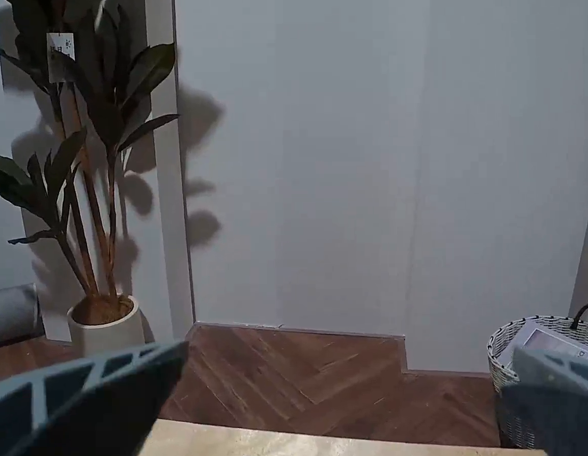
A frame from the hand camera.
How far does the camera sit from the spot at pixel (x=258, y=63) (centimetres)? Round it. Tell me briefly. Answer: The spot at pixel (x=258, y=63) sits 154 cm from the camera.
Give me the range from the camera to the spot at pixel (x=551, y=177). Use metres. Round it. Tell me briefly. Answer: The camera sees the spot at pixel (x=551, y=177) at a depth of 1.33 m.
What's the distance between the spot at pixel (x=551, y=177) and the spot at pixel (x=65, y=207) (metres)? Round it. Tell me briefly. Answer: The spot at pixel (x=551, y=177) and the spot at pixel (x=65, y=207) are 1.38 m apart.
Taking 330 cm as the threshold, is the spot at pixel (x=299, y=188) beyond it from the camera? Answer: No
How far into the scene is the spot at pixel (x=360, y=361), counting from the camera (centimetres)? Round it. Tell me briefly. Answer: The z-distance from the camera to the spot at pixel (x=360, y=361) is 166 cm.
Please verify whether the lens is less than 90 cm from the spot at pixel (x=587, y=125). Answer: No
